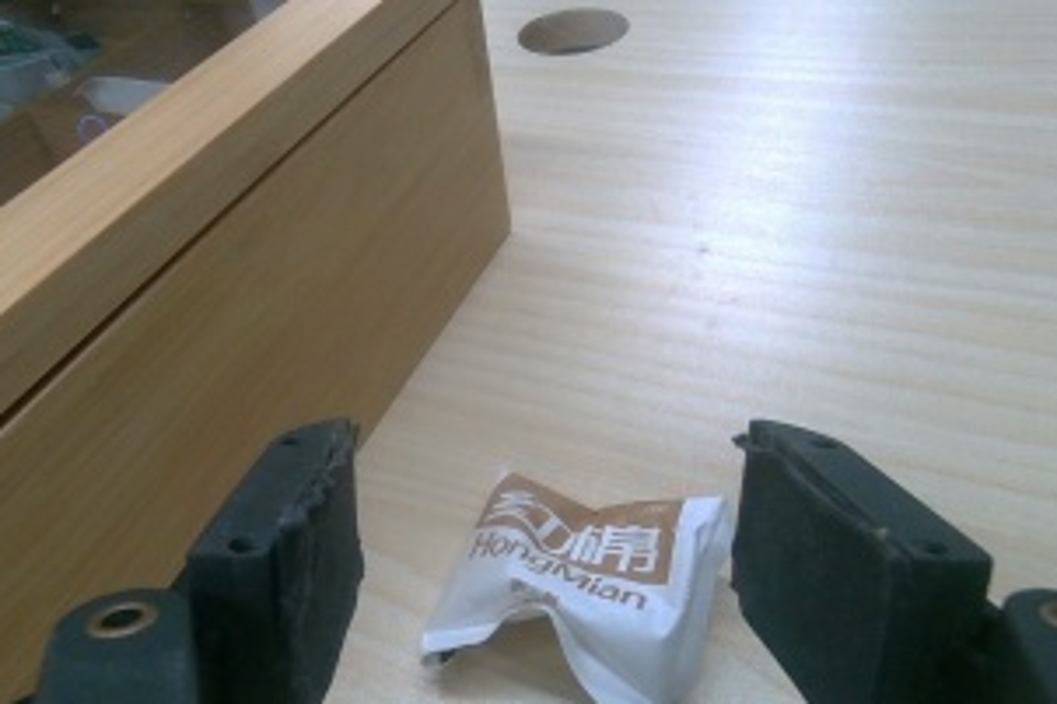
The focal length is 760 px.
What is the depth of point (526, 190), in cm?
26.0
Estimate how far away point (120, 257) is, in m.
0.116
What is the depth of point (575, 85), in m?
0.304
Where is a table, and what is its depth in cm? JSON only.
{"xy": [925, 264], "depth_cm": 20.9}
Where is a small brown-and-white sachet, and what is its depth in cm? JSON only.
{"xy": [586, 586], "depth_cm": 13.8}
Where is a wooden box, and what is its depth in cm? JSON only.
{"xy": [141, 330], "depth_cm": 12.3}
